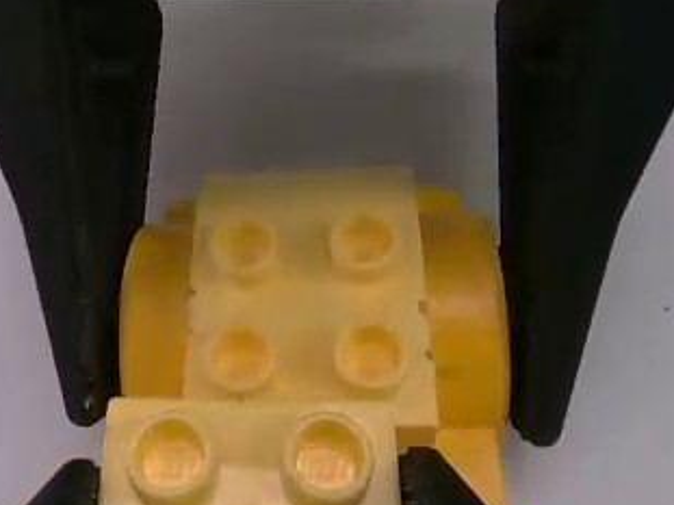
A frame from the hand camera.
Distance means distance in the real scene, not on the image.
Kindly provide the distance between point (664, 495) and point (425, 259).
5.7 centimeters
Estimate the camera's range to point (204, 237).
11.7 centimeters
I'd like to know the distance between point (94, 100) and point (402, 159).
7.4 centimeters
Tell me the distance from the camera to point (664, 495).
13.9 centimeters
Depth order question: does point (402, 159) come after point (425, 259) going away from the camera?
yes
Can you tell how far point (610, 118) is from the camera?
10.6 centimeters
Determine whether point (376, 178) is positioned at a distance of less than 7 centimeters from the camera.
no
